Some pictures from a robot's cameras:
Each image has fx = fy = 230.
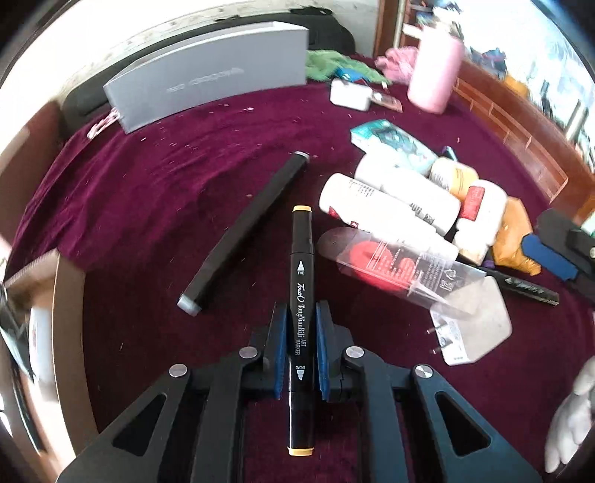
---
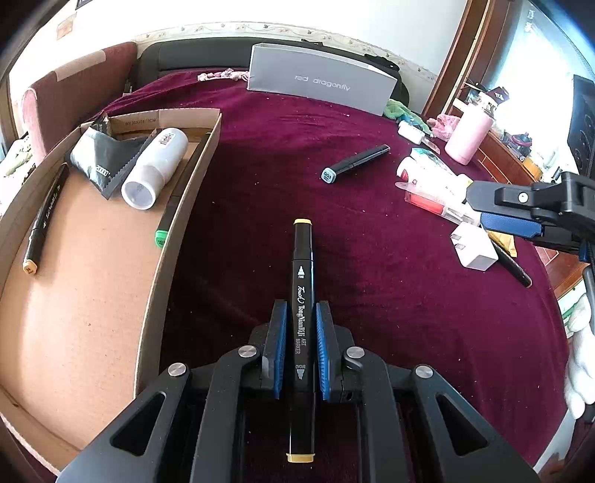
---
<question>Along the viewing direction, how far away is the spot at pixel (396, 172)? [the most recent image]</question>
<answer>The distance between the camera and the spot at pixel (396, 172) comes out to 256 millimeters.</answer>
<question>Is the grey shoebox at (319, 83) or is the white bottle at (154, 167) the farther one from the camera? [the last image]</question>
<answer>Ranking the grey shoebox at (319, 83) and the white bottle at (154, 167) by depth, the farther comes out as the grey shoebox.</answer>
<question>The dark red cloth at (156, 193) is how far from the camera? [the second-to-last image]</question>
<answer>Relative to the camera, the dark red cloth at (156, 193) sits at a depth of 171 millimeters.</answer>
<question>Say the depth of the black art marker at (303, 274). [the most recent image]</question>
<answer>Relative to the camera, the black art marker at (303, 274) sits at a depth of 123 millimeters.</answer>
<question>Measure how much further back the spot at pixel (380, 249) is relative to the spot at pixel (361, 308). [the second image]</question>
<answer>The spot at pixel (380, 249) is more remote from the camera than the spot at pixel (361, 308) by 34 millimeters.</answer>
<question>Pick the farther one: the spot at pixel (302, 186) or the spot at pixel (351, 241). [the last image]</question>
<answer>Between the spot at pixel (302, 186) and the spot at pixel (351, 241), the greater distance from the camera belongs to the spot at pixel (302, 186).</answer>
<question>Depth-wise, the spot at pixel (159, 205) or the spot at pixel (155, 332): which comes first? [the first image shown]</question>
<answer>For the spot at pixel (159, 205) versus the spot at pixel (155, 332), closer to the camera is the spot at pixel (155, 332).</answer>
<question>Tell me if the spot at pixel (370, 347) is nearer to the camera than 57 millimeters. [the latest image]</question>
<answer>no</answer>
